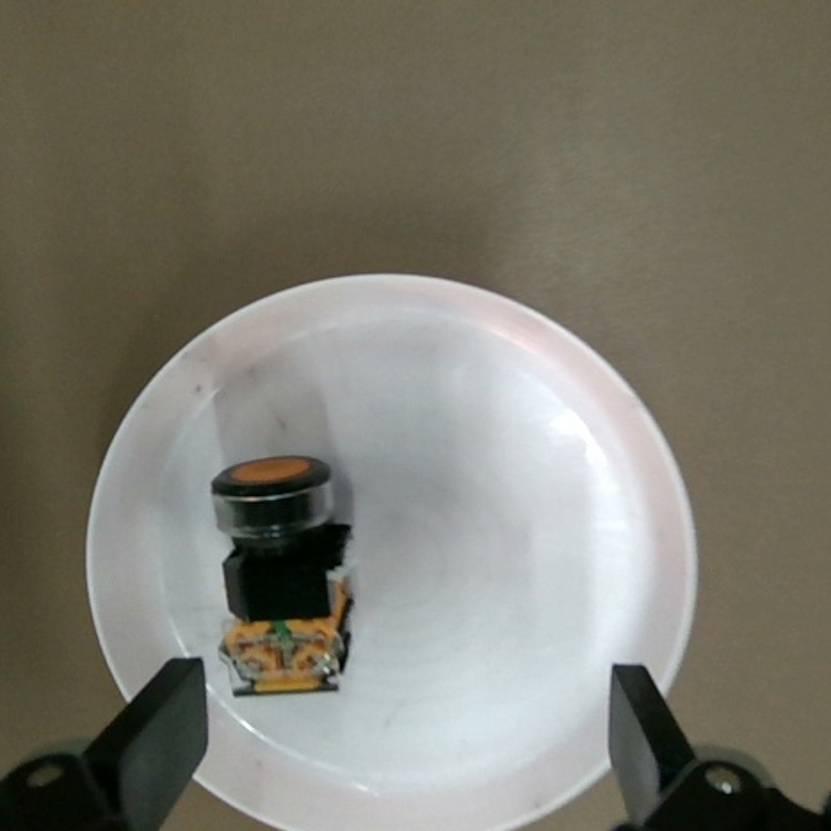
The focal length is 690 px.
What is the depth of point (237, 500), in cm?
18.8
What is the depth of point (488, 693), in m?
0.231
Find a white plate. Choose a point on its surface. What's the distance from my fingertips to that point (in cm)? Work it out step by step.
Where the fingertips would meet: at (414, 680), depth ≈ 16.4 cm
White plate: at (516, 502), depth ≈ 22.0 cm
Forward = object depth − fingertip depth = 22.0 − 16.4 = 5.6 cm
Right of the fingertips ≈ 2.9 cm
Down from the fingertips ≈ -3.7 cm
Straight-line distance = √(forward² + right² + down²) = √(5.6² + 2.9² + (-3.7)²) = 7.3 cm
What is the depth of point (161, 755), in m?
0.127
